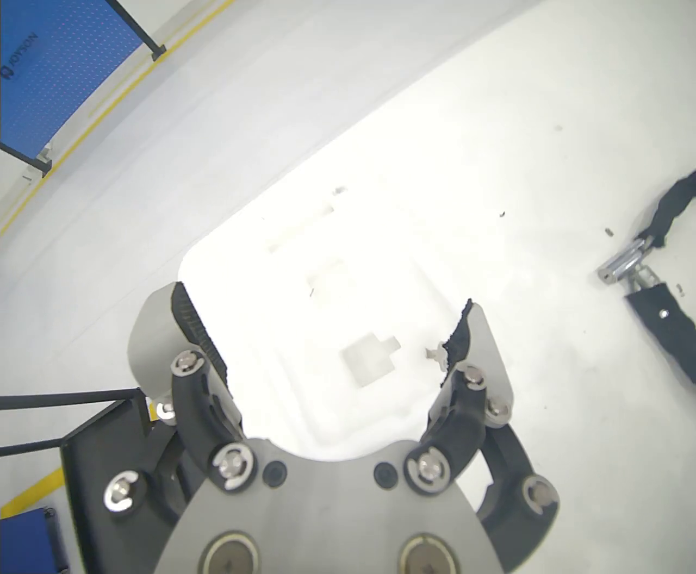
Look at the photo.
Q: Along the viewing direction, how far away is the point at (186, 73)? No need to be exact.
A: about 1.6 meters
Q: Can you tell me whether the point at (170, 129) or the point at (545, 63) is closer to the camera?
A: the point at (545, 63)
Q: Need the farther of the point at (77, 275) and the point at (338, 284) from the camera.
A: the point at (77, 275)
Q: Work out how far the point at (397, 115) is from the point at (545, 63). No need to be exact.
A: about 0.2 meters
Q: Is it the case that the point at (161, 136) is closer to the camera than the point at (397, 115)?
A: no
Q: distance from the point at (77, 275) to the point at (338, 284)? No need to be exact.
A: about 1.9 meters
